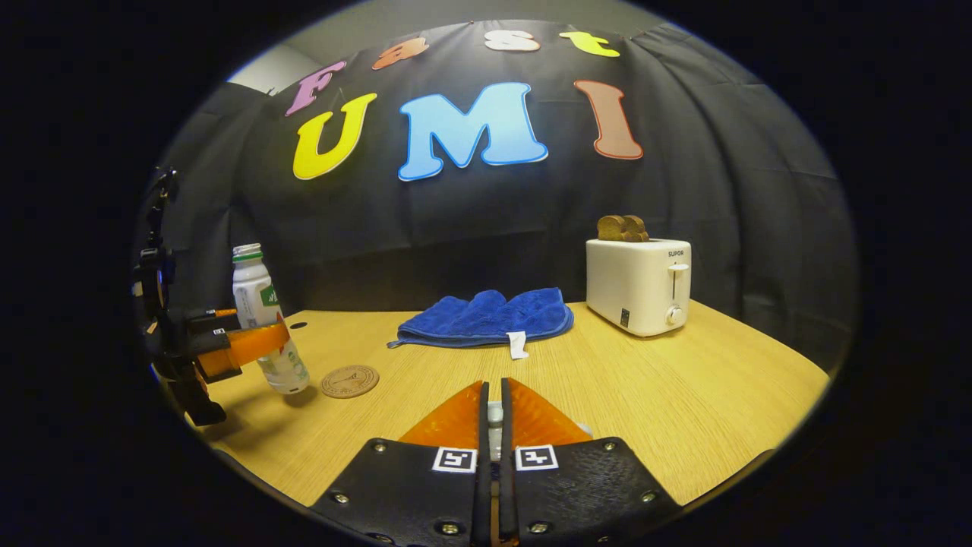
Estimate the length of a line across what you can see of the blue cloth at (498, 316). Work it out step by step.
Physical span ≈ 30.1 cm
Endpoints: (400, 325), (570, 310)
Span in pixels = sqrt((570 - 400)^2 + (325 - 310)^2) = 171 px
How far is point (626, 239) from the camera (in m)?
0.374
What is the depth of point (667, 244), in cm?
28.4
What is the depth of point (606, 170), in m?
0.538
